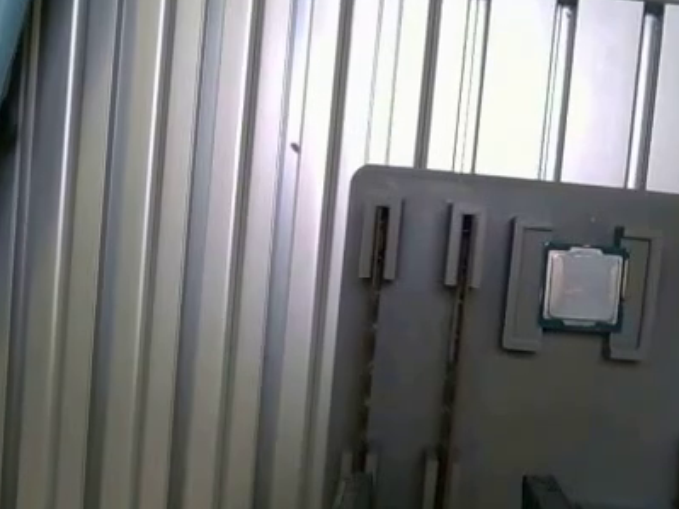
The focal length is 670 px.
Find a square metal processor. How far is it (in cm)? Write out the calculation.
Position in the image: (586, 276)
Edge pixels: (580, 328), (587, 247)
Size in the image = sqrt((587 - 580)**2 + (328 - 247)**2) = 81 px
Real size ~ 3.5 cm
Distance = focal length * real size / size in the image = 670 * 3.5 / 81 = 29.0 cm
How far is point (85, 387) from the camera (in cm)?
31.1
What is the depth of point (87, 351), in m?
0.310
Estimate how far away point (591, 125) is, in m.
0.302
